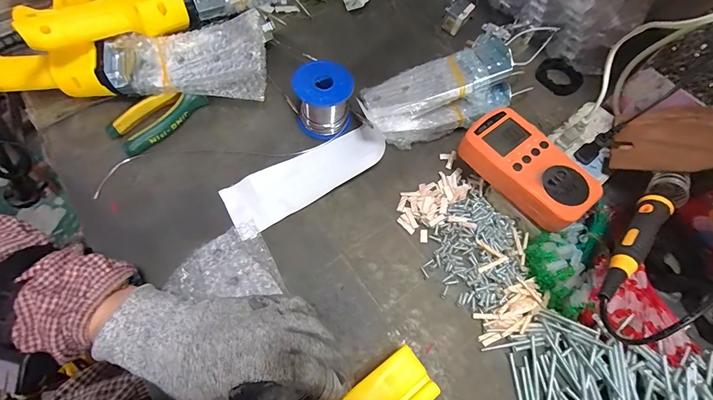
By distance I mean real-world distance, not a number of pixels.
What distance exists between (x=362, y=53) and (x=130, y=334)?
407 mm

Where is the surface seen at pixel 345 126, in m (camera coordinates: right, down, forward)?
(-0.013, -0.087, 0.396)

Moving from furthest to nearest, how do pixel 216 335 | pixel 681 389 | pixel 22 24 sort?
pixel 22 24 > pixel 681 389 > pixel 216 335

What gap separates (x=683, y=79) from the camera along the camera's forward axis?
0.37m

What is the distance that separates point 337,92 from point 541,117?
27.0 cm

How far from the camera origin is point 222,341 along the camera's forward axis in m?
0.23

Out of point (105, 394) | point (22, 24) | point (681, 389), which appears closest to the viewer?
point (681, 389)

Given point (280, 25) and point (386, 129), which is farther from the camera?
point (280, 25)

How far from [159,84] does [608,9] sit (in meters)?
0.52

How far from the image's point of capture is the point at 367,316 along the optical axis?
0.32m

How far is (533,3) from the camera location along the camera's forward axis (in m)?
0.46

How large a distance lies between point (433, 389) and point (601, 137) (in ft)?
0.96

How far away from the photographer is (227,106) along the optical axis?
404 mm

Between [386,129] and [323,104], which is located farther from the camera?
[386,129]

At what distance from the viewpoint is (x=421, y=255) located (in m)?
0.34

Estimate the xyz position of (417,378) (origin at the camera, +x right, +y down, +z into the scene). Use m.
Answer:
(0.047, 0.136, 0.255)

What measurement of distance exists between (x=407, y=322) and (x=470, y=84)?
0.26m

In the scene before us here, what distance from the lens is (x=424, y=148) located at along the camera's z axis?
1.301 feet

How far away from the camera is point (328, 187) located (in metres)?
0.36

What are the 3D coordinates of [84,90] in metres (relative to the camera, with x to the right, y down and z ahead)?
(-0.304, -0.123, 0.376)

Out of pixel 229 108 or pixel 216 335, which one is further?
pixel 229 108

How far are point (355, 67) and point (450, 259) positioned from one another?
0.917 feet

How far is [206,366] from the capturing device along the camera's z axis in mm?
227
